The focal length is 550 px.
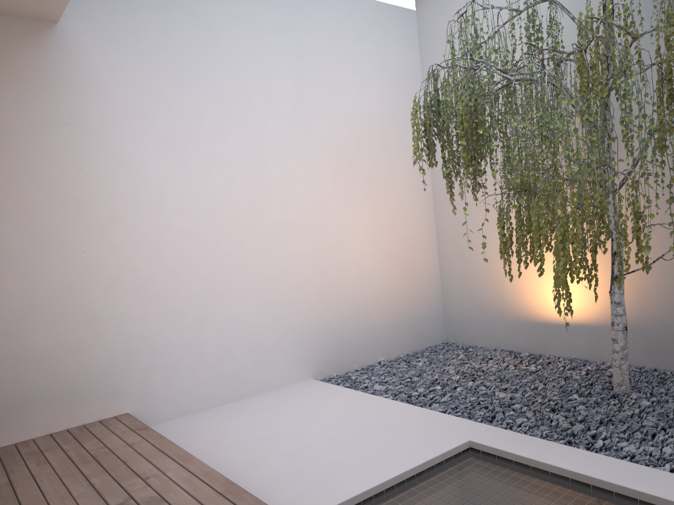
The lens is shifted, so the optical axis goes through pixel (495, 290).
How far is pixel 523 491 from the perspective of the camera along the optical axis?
8.10 ft

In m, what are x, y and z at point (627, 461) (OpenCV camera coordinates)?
(0.64, 0.79, 2.55)

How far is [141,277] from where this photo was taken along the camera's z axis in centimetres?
369

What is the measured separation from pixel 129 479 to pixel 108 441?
74cm

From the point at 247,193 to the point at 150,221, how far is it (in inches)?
27.1

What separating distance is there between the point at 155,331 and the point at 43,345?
596 millimetres

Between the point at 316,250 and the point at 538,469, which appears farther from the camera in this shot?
the point at 316,250

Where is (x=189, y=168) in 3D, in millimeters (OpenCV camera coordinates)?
(-2142, -856, 3883)

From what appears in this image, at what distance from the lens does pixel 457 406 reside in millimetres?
3670

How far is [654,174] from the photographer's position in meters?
2.90

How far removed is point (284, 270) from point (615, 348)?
8.69 feet

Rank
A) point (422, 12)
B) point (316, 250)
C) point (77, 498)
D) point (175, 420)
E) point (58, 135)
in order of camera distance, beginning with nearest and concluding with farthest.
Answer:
point (77, 498) < point (58, 135) < point (175, 420) < point (316, 250) < point (422, 12)

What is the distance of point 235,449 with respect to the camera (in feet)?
10.5

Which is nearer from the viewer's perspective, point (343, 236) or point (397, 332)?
point (343, 236)

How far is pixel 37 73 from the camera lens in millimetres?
3274

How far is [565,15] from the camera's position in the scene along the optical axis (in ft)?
13.6

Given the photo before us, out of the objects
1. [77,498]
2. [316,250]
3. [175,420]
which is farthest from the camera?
[316,250]

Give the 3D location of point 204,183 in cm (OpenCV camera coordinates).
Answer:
(-208, -76, 395)

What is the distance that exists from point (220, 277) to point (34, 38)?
1758 millimetres

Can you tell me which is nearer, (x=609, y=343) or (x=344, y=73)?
(x=609, y=343)

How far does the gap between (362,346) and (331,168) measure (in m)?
1.57

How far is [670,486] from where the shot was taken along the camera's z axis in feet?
7.51

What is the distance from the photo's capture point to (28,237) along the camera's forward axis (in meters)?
3.27
